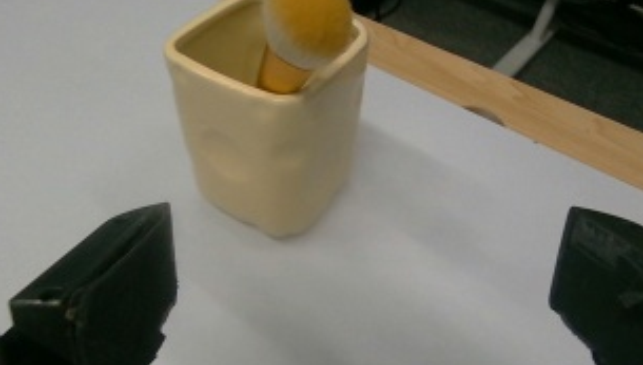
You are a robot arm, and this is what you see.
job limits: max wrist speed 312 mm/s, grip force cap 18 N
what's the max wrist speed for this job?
312 mm/s
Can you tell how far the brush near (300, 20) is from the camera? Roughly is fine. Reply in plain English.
Somewhere near 16 centimeters.
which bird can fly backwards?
Hummingbirds can fly backwards.
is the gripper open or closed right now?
Open
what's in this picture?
A cream squarish cup holding a yellow and white brush-like item sits on a white surface, with two dark gripper fingers in the foreground.
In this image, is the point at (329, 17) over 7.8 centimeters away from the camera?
yes
